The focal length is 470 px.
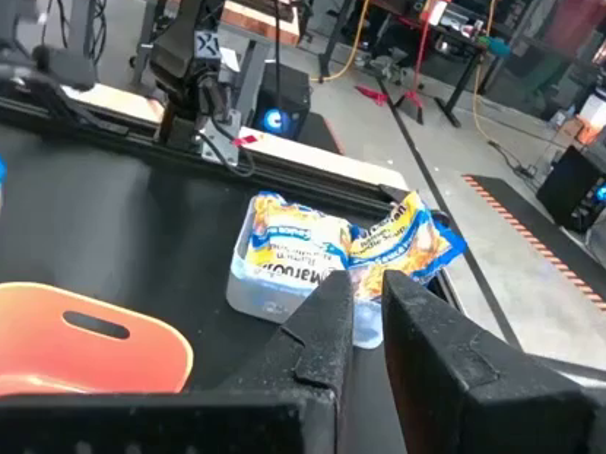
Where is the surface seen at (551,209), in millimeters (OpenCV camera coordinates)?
(1804, -127, 3352)

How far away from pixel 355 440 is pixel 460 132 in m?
4.189

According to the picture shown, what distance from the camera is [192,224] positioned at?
22.24 inches

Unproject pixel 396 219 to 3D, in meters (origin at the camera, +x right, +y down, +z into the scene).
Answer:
(0.103, -0.008, 0.518)

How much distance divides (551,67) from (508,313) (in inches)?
132.47

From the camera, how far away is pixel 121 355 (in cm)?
34.3

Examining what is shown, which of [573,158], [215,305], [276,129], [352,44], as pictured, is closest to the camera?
[215,305]

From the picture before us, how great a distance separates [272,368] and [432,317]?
0.030m

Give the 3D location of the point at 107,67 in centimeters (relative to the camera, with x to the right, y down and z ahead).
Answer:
(-76.7, -62.7, 190.3)

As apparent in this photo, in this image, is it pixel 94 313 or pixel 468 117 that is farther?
pixel 468 117

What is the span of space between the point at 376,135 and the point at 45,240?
10.263ft

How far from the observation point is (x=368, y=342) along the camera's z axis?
1.612ft

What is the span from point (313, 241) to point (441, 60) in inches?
174.99

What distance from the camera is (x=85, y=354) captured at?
1.130ft

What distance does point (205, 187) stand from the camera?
63.5 cm

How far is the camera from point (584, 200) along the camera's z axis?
10.246ft

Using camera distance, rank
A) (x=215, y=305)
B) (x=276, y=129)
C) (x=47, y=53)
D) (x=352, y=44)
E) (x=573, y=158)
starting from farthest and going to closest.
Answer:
(x=352, y=44) > (x=573, y=158) > (x=276, y=129) > (x=215, y=305) > (x=47, y=53)

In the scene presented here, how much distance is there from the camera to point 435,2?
11.800ft

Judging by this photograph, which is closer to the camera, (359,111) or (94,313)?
(94,313)

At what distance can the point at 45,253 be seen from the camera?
455mm

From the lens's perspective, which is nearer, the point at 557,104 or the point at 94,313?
the point at 94,313

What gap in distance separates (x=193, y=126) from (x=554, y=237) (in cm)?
299.0

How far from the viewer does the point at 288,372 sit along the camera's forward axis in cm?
6.4
